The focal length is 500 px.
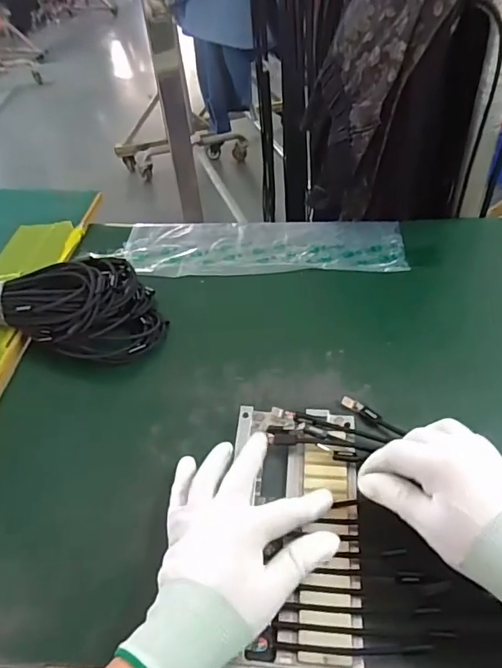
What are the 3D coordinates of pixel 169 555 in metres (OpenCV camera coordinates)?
(-0.056, 0.152, 0.343)

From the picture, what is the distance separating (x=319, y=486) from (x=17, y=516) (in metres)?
0.25

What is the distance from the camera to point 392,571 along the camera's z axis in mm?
344

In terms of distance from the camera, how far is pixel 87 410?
48.8 cm

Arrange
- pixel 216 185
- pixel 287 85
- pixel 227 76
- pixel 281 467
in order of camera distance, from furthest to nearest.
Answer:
pixel 216 185
pixel 227 76
pixel 287 85
pixel 281 467

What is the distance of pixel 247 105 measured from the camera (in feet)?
4.26

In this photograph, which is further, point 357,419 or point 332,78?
point 332,78

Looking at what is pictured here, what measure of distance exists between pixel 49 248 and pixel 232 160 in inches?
69.36

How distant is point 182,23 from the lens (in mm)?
1245

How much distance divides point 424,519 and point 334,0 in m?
0.67

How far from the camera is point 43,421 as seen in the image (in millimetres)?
477

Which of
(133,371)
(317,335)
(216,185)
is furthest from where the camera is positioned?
(216,185)

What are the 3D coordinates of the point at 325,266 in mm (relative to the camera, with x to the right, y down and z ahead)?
(86, -78, 578)

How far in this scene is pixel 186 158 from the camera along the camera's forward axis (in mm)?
859

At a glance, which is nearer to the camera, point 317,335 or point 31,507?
point 31,507

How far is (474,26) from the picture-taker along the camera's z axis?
53.2 centimetres

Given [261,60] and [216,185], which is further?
[216,185]

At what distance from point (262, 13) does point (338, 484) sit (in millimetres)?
928

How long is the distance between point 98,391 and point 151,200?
1836 mm

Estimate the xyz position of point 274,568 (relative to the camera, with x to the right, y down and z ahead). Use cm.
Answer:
(1.5, 15.2, 32.3)

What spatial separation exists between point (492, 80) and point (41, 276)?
1.654 ft

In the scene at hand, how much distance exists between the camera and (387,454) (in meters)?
0.35

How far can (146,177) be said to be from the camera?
214.0 cm
